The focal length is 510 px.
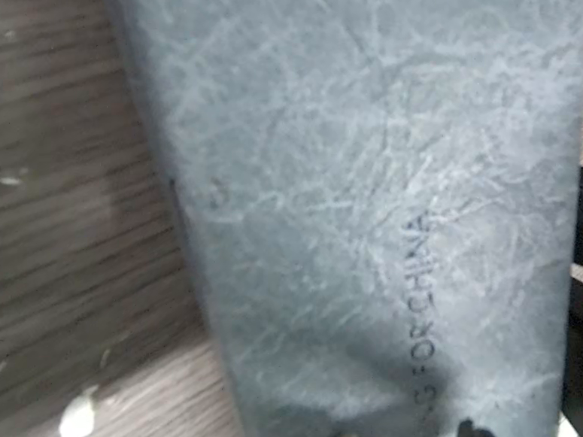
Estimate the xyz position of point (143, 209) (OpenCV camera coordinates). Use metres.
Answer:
(-0.027, -0.002, 0.107)

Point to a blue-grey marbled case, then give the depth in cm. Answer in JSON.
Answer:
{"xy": [346, 118], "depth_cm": 7.5}

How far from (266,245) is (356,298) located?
0.059 ft

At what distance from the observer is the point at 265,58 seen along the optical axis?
0.071m

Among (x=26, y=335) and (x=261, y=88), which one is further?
(x=26, y=335)

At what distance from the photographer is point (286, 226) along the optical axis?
8.1cm

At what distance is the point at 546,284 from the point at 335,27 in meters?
0.061

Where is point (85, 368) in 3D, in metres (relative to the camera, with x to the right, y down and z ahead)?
(-0.039, 0.027, 0.113)

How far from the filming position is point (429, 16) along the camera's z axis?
70 millimetres

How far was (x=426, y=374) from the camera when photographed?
3.71 inches

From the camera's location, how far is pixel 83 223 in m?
0.103

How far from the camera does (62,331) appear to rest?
0.356 feet

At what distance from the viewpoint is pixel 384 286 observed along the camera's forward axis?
0.087 meters

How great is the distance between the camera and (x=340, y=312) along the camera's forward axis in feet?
0.288

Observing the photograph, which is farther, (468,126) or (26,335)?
(26,335)

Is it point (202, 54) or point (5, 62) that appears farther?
point (5, 62)

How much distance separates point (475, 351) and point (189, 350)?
63mm

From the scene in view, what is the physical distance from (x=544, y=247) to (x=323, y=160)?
45 mm
